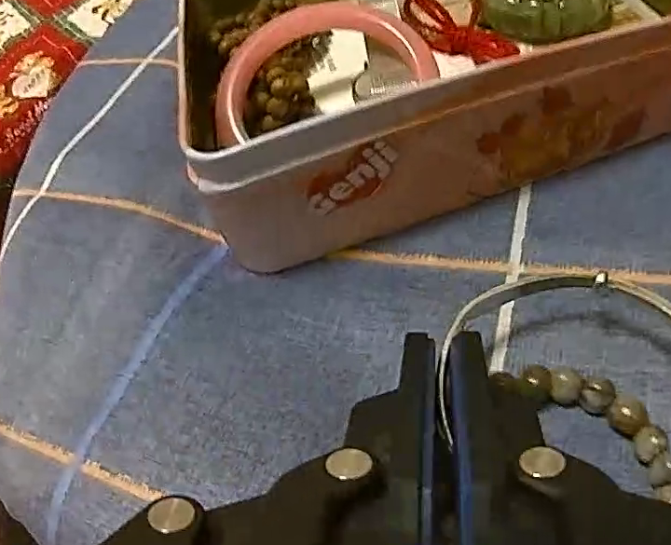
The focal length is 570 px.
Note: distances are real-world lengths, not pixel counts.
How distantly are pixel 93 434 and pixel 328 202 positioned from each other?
0.299 feet

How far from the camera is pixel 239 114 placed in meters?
0.192

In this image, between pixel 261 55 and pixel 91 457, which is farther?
pixel 261 55

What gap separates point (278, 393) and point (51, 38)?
325 mm

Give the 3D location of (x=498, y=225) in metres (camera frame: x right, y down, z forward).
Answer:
(0.049, -0.014, 0.167)

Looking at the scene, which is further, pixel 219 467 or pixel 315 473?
pixel 219 467

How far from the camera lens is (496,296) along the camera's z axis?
0.149 m

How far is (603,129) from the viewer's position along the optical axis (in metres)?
0.163

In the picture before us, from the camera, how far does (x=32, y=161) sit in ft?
0.752

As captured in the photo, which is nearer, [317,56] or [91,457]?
[91,457]

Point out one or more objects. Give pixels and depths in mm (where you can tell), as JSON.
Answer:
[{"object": "pink bangle", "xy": [326, 36]}, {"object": "silver bangle", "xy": [602, 284]}, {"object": "grey bead bracelet", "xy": [616, 409]}, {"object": "pink tin box", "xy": [475, 155], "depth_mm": 159}]

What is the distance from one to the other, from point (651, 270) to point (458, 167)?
64 millimetres

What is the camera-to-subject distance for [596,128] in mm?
162

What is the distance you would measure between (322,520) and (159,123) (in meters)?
0.192

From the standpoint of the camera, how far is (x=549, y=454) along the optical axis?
80 millimetres

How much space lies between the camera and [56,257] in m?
0.186

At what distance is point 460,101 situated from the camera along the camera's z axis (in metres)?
0.144

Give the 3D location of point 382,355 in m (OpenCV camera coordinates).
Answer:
(0.012, 0.022, 0.148)
